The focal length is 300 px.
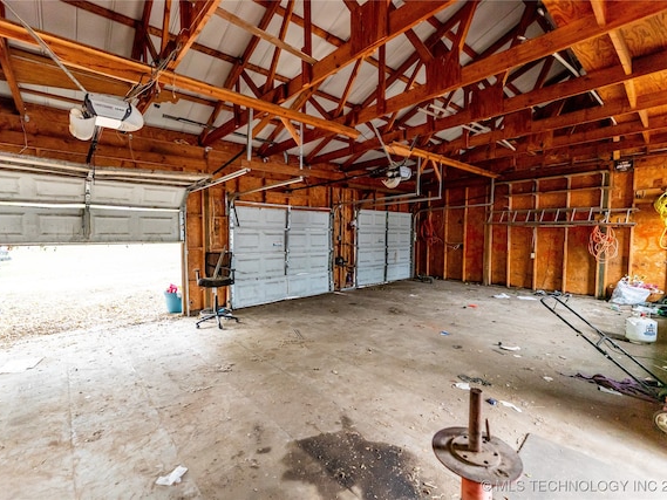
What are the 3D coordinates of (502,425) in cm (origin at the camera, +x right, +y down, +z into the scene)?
(130, 137, 238)

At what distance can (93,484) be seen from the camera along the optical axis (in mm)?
1730

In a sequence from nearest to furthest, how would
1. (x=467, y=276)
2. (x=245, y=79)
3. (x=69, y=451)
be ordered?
1. (x=69, y=451)
2. (x=245, y=79)
3. (x=467, y=276)

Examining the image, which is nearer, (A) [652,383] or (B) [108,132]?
(A) [652,383]

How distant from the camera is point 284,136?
5872 mm

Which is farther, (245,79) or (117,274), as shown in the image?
(117,274)

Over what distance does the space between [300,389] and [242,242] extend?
390 centimetres

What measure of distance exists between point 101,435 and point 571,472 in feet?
10.6

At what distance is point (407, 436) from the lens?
223cm

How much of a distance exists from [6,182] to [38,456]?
3275 millimetres

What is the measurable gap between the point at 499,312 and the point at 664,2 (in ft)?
16.0

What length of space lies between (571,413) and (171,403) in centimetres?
341

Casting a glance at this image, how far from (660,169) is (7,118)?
36.3 ft

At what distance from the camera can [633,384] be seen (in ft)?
9.86

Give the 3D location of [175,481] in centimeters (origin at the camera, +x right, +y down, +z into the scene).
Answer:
(-96, 140, 176)

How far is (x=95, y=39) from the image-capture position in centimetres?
301

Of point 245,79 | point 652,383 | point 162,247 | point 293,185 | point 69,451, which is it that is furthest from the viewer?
point 162,247

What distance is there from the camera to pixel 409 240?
1013 cm

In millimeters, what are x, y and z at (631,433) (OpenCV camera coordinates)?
(2200, 1365, 2320)

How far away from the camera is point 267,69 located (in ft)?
13.0

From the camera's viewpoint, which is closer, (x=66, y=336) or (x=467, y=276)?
(x=66, y=336)

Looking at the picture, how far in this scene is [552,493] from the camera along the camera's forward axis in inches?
69.6

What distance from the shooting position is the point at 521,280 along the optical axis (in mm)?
8208
